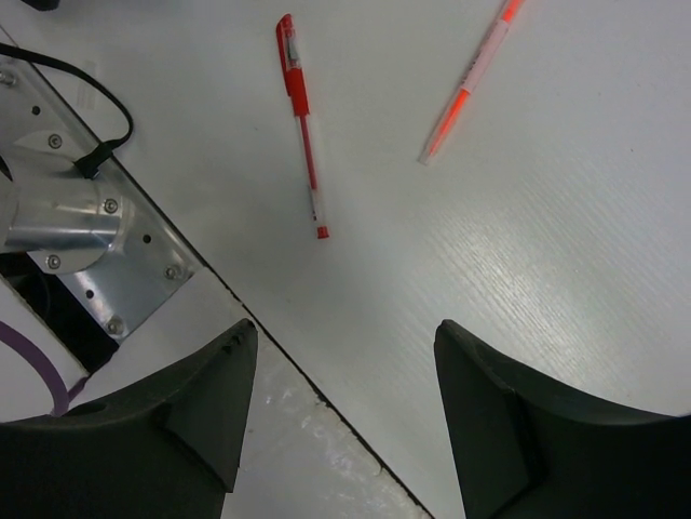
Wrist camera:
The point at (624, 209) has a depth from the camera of 0.272m.
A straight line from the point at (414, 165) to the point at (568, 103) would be 0.105m long.
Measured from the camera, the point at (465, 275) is 0.284m away.
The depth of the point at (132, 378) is 0.310m.
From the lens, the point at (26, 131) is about 0.297m away.
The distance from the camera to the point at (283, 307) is 0.298m.
